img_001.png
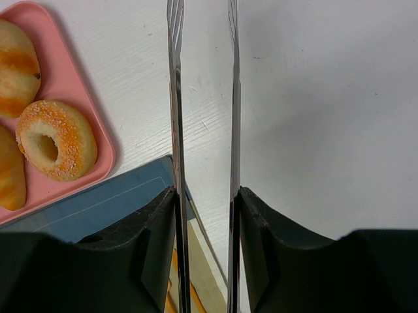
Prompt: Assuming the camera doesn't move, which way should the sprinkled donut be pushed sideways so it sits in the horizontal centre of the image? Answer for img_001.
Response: right

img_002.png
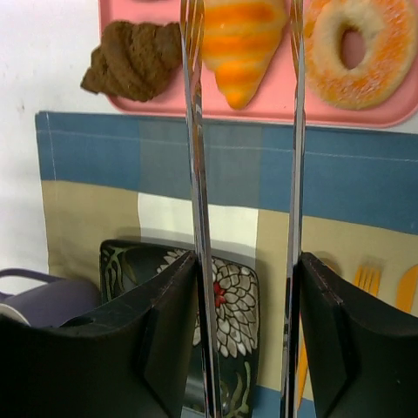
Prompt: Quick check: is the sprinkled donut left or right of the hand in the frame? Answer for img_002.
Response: right

